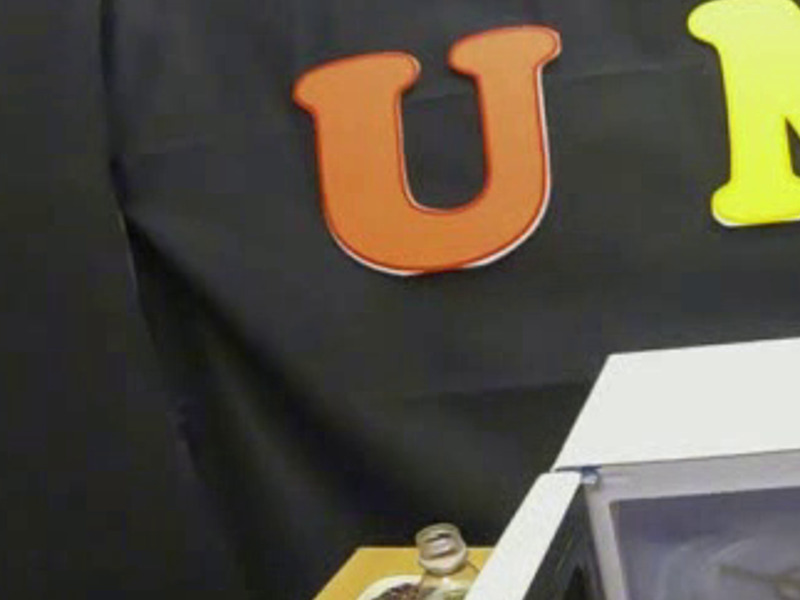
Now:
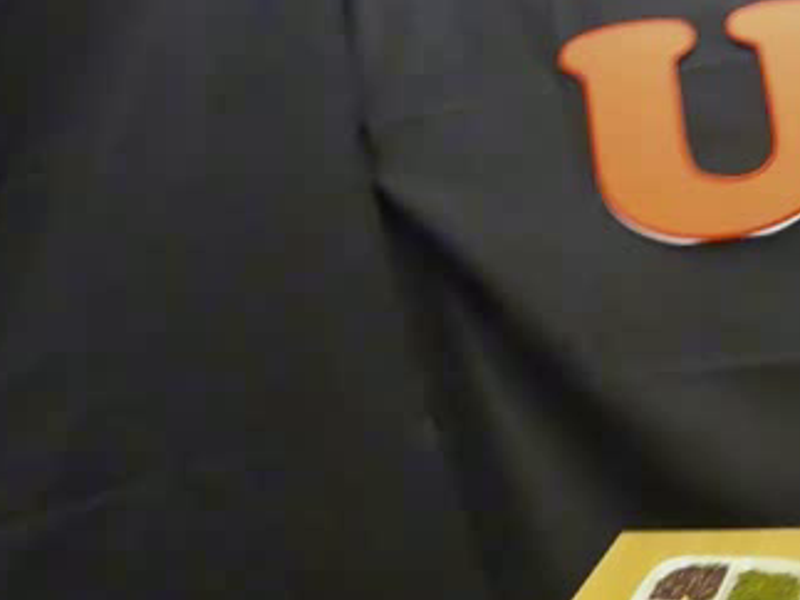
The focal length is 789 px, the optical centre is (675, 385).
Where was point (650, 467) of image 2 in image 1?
[382, 486]
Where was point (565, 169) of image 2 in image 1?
[298, 202]
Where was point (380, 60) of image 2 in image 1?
[137, 96]
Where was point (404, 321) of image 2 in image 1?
[156, 350]
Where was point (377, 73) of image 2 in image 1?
[134, 108]
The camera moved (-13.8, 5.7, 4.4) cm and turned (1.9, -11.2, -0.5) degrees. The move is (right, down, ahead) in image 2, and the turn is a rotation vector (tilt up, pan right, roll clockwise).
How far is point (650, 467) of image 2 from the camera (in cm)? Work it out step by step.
Match in image 1: (382, 486)
Lens distortion: too large to triangulate
Depth by eye ≈ 85.7 cm
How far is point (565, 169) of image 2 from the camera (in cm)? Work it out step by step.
Match in image 1: (298, 202)
Lens distortion: too large to triangulate
Depth by eye ≈ 80.1 cm
